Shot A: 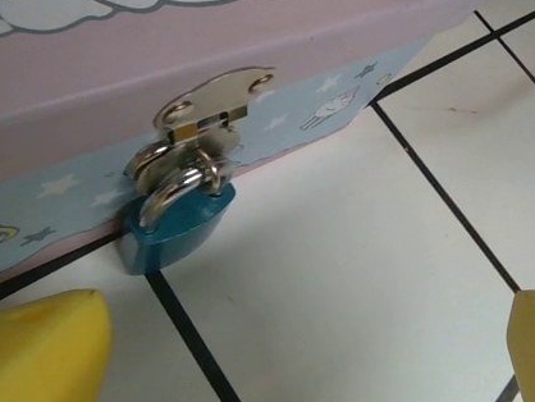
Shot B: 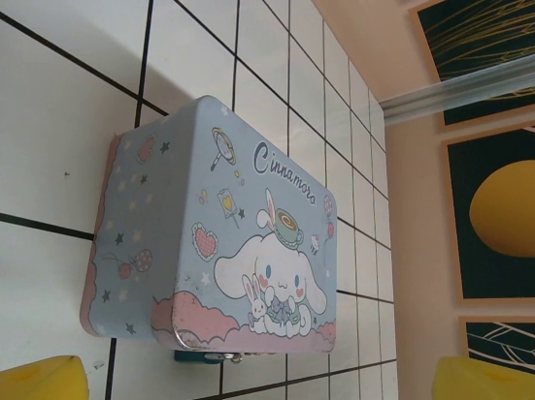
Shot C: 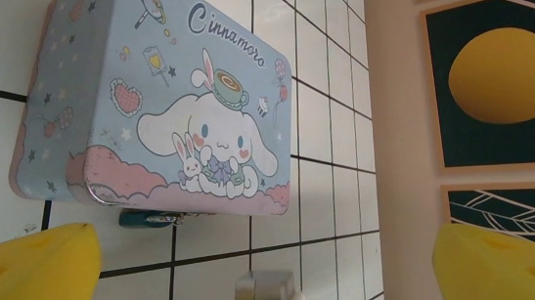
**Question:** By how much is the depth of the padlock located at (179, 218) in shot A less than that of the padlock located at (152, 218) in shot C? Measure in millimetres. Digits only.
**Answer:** 133

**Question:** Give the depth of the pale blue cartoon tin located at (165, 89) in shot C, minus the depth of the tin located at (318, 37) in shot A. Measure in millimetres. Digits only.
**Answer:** 124

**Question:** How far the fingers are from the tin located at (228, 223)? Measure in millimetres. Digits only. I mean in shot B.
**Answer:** 115

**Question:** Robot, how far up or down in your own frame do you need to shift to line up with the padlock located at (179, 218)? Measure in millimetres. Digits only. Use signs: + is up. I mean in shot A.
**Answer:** 7

